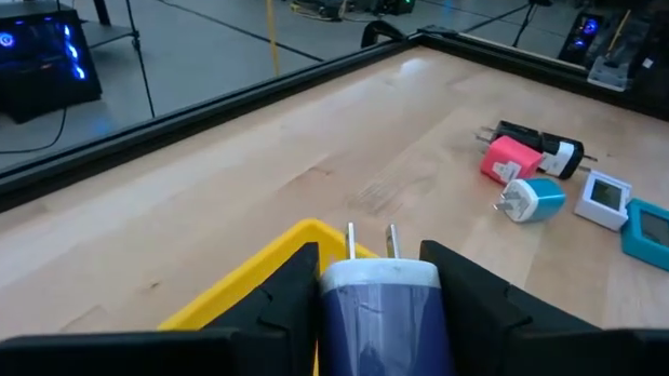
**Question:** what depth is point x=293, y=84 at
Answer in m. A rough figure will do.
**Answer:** 0.43

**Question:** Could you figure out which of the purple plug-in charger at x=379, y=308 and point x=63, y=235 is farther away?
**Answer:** point x=63, y=235

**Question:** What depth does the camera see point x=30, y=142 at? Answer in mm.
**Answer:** 1634

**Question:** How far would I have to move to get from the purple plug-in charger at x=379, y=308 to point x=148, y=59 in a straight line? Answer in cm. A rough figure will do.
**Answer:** 295

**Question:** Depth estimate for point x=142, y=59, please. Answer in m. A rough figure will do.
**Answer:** 2.50

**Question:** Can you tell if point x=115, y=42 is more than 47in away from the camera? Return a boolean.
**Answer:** true

